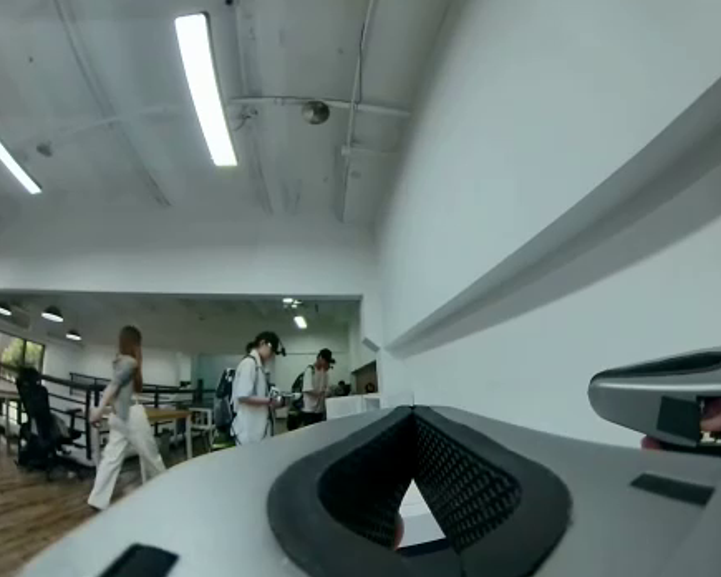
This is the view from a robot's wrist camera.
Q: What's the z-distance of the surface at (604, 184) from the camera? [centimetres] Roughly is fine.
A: 36
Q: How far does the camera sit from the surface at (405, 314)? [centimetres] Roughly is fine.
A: 183
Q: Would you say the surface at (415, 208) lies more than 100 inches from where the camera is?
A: no
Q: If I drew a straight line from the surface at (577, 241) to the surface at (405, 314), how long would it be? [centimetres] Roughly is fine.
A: 135
